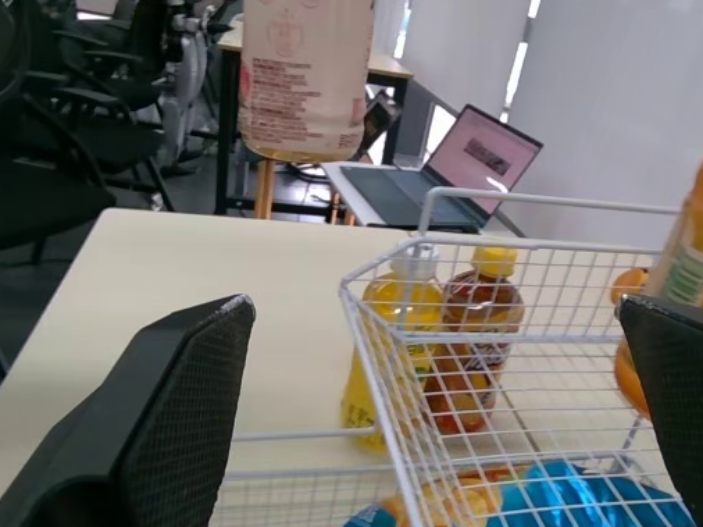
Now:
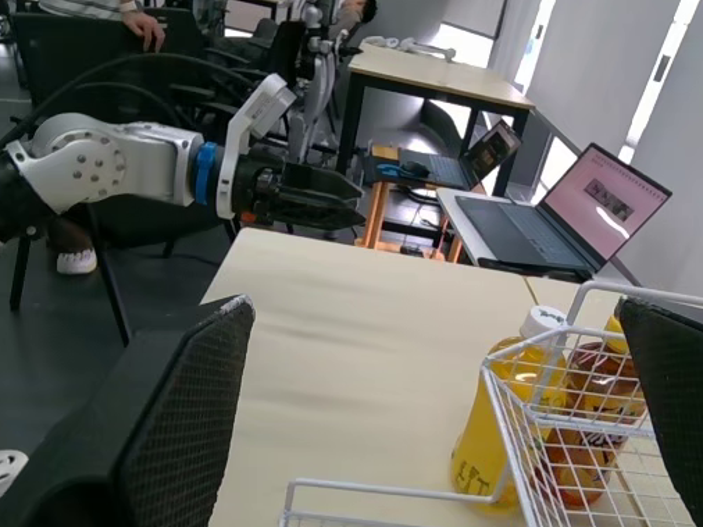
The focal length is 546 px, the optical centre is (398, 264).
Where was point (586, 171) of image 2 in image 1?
[465, 132]
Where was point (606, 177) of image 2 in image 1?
[483, 135]
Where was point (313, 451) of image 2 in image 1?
hidden
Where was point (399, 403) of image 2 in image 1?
[286, 362]
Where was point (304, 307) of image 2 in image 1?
[180, 281]
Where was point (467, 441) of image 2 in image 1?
[352, 383]
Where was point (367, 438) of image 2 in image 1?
[254, 399]
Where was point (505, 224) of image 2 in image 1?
[391, 189]
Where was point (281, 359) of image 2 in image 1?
hidden
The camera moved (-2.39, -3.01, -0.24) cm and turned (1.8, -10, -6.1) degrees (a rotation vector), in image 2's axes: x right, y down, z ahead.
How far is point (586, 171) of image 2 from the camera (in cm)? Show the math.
Match in image 1: (465, 132)
Lens distortion: small
With the camera's turn undone = (465, 132) rotated by (-1.8, 10, 6.1) degrees = (577, 158)
Shift in y = 158 − 171 = -13 px
Pixels from centre = 158 − 264 = -106 px
Depth = (focal length × move down − pixels from centre × move ahead) / shift = (546 × (-3.01) − (-106) × (-0.24)) / (-13) = (-1643.46 − 25.44) / (-13) = -1668.9 / (-13) = 128.4 cm
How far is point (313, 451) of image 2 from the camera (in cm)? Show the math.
Match in image 1: hidden, so can't triangulate
Depth ≈ 41.7 cm
